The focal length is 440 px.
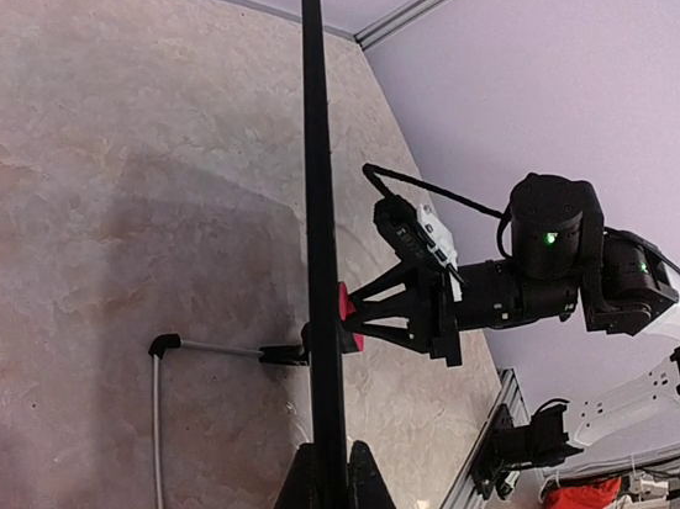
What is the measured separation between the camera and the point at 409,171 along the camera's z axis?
0.731 meters

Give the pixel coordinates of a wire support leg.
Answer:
(157, 428)

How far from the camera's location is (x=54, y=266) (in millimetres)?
241

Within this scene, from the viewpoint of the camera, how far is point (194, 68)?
0.398 metres

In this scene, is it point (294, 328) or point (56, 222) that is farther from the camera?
point (294, 328)

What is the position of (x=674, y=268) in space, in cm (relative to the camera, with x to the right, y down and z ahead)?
(30.2, 1.4, 31.3)

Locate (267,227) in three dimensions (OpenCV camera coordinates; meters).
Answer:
(-0.069, -0.026, 0.413)

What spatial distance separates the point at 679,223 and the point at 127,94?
81.5 centimetres

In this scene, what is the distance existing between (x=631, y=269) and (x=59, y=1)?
1.779 ft

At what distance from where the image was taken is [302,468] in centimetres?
8.1

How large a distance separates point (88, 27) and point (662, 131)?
32.07 inches

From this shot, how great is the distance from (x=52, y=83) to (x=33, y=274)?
0.154m

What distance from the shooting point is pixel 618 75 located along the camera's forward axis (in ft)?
1.951

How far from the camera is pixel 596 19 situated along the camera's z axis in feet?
1.928

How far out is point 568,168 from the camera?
0.685 metres

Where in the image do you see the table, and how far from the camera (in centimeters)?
[79,132], 28.0 centimeters

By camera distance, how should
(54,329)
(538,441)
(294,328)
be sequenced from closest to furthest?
(54,329), (294,328), (538,441)

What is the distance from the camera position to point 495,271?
1.154 feet
